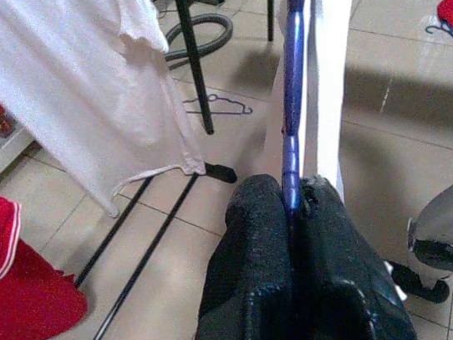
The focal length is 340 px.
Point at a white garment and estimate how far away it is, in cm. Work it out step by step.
Location: (75, 64)
Edges: (3, 104), (163, 55)
Span in pixels = sqrt((163 - 3)^2 + (104 - 55)^2) = 167 px
Real span ≈ 32.0 cm
Depth = focal length * real span / span in pixels = 340 * 32.0 / 167 = 65.1 cm
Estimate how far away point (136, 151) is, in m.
0.944
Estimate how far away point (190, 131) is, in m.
0.949
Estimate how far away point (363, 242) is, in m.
0.068
